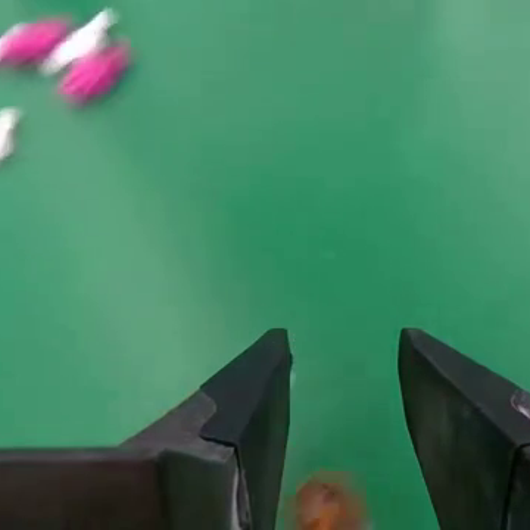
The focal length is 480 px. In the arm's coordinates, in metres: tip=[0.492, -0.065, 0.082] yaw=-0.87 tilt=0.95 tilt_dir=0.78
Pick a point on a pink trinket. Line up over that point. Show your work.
Pink trinket: pixel (94, 74)
Where the gripper would land: (351, 429)
Gap right in the image ≈ -0.116 m
Gap up in the image ≈ 0.168 m
Image right, in the arm's axes = (cos(yaw), sin(yaw)) = (cos(-0.87), sin(-0.87)) = (0.645, -0.764)
Image up, in the arm's axes = (-sin(yaw), cos(yaw)) = (0.764, 0.645)
Move = gap right · image right + gap up · image up = -0.116 · (0.645, -0.764) + 0.168 · (0.764, 0.645) = (0.054, 0.197) m
New position = tip + move = (0.492, -0.065) + (0.054, 0.197) = (0.546, 0.132) m
Length of the move = √(0.054² + 0.197²) = 0.204 m
Lined up already (within 0.02 m)? 0.204 ≥ 0.02, so no
